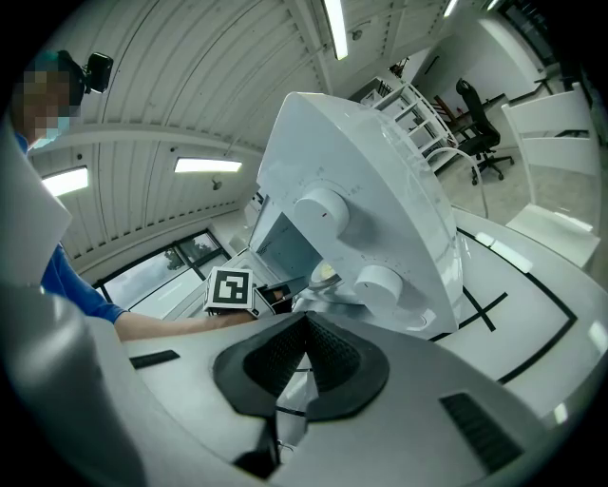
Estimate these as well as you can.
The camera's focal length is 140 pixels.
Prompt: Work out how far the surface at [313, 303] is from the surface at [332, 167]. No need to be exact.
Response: 380 millimetres

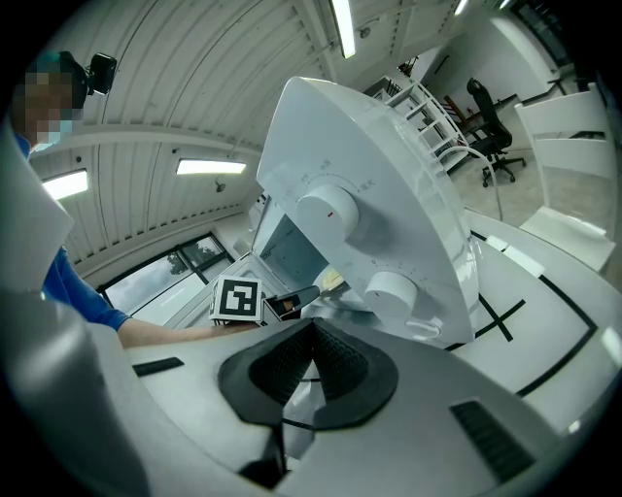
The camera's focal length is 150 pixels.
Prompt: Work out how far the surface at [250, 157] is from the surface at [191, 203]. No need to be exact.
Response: 1469 millimetres

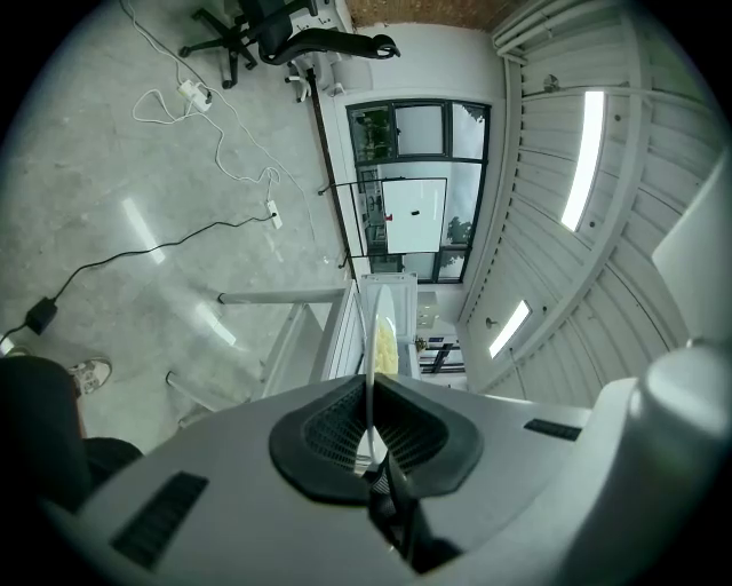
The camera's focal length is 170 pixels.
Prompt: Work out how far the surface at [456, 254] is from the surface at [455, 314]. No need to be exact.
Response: 1665 millimetres

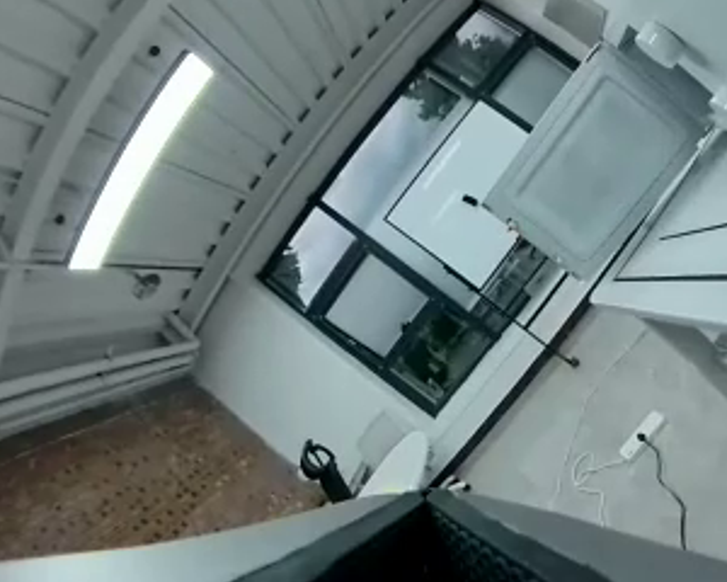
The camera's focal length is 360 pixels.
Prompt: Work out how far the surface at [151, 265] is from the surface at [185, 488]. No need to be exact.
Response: 1652 millimetres

